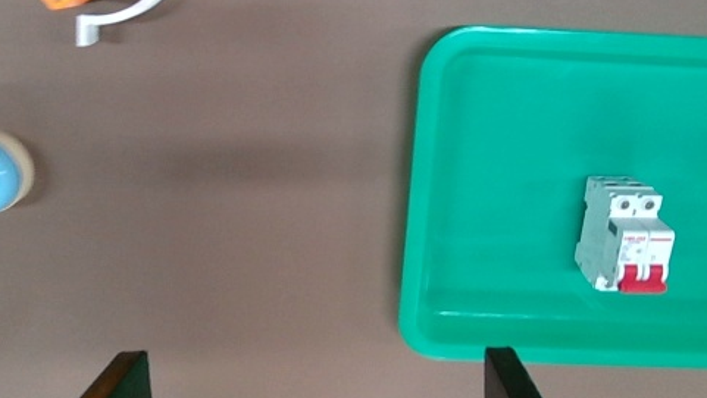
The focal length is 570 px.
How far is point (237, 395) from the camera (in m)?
0.503
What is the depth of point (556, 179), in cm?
43.6
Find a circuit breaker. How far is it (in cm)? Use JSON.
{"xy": [625, 234], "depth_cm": 38.0}
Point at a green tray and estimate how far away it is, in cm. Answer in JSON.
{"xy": [497, 77], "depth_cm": 40.9}
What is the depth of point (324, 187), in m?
0.437
